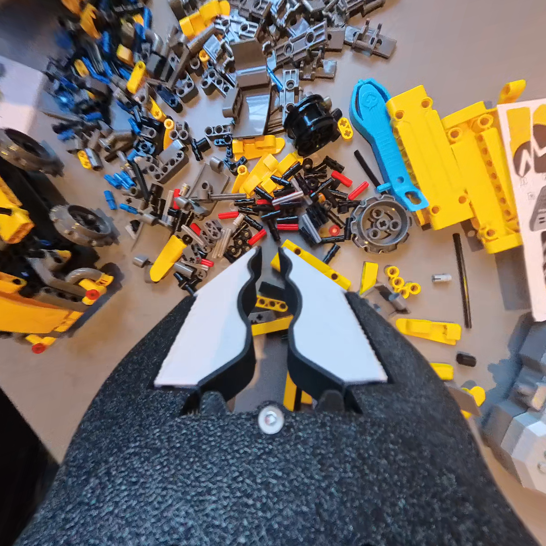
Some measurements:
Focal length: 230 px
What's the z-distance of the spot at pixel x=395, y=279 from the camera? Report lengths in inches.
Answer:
6.3 inches
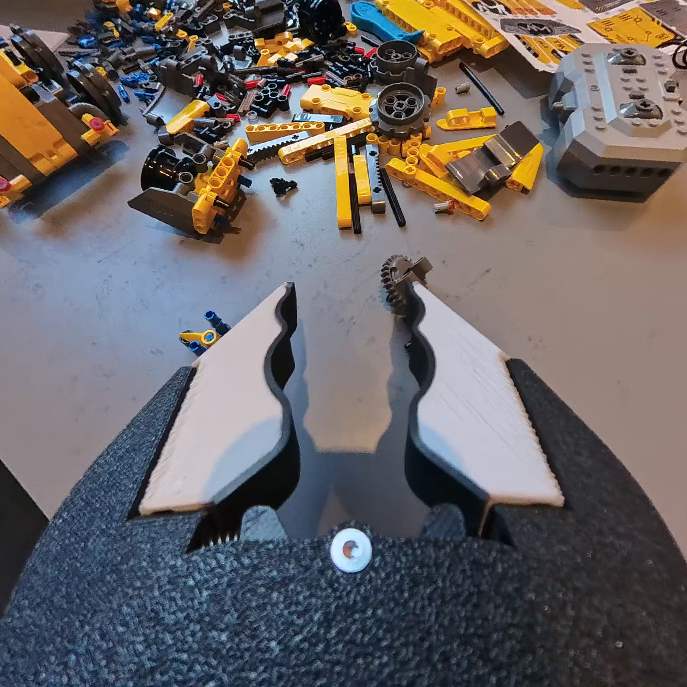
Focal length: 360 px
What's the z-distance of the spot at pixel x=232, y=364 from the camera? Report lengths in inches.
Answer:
3.7 inches
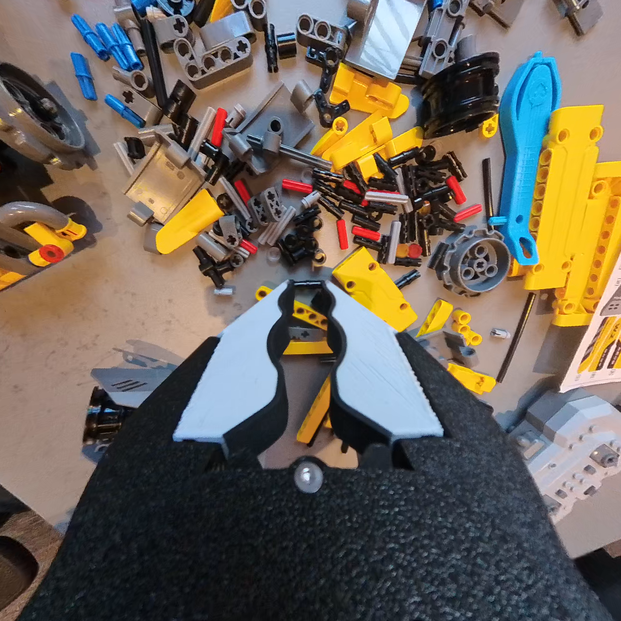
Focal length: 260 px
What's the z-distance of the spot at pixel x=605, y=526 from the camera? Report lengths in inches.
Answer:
9.7 inches
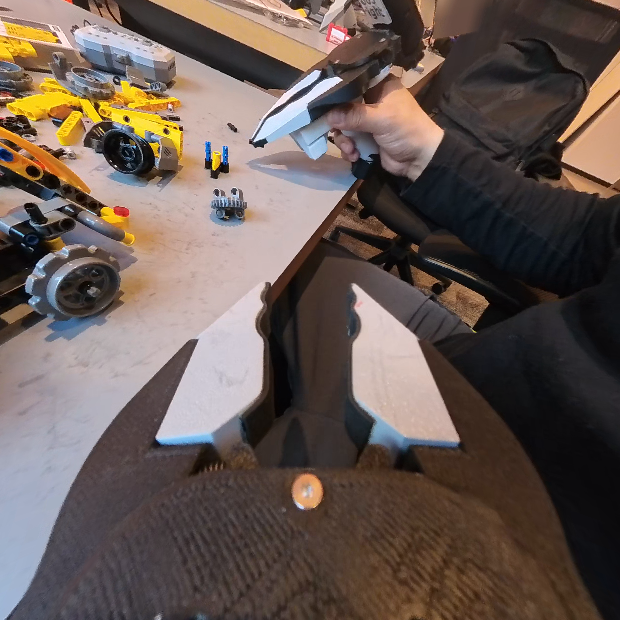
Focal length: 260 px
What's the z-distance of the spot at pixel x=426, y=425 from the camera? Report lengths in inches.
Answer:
2.6 inches
